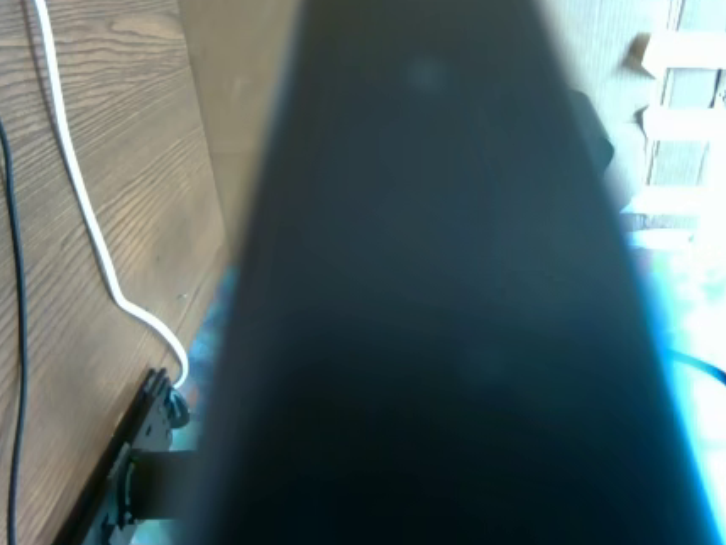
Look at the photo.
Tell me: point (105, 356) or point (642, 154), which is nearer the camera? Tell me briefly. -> point (105, 356)
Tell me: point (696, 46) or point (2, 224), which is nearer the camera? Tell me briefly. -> point (2, 224)
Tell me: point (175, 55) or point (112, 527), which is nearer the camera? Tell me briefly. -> point (112, 527)
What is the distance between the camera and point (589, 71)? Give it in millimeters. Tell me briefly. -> Depth: 875 mm.
